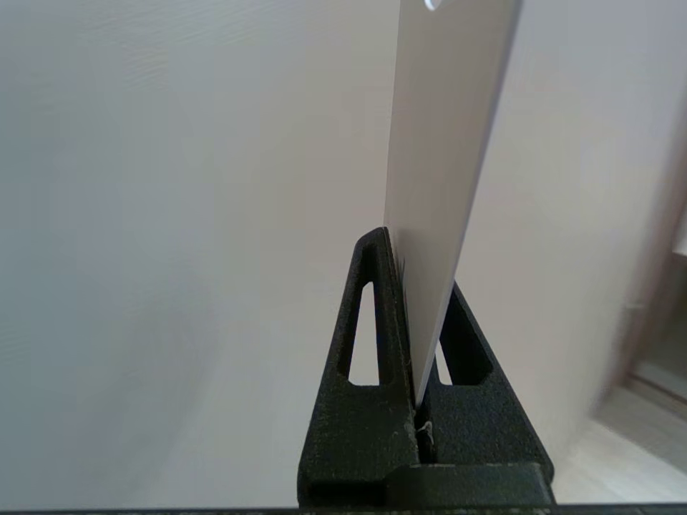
Query: How far into the scene is point [250, 77], counting from the camera?
Result: 7 inches
Query: depth of point [240, 339]
Result: 8 inches
Query: Point [320, 315] is how far from the camera?
Result: 10 inches
Query: Guess how far point [651, 54] is from the lens.
Result: 18 inches
Query: What's nearer the camera in this picture, point [195, 40] or point [524, 322]?
Result: point [195, 40]
Query: How far off is point [104, 131] from whoever took this picture?
Result: 6 inches
